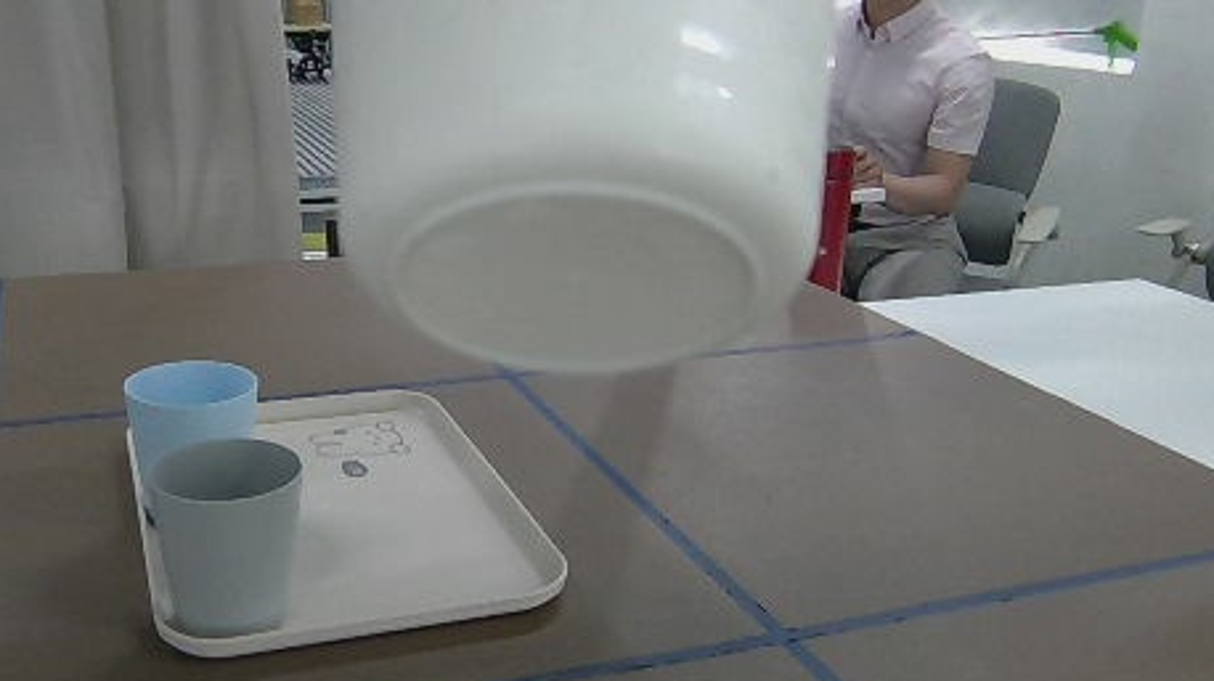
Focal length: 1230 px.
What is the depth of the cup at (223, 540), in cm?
63.1
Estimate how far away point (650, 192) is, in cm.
14.9
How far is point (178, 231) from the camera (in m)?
1.86
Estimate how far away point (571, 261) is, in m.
0.17
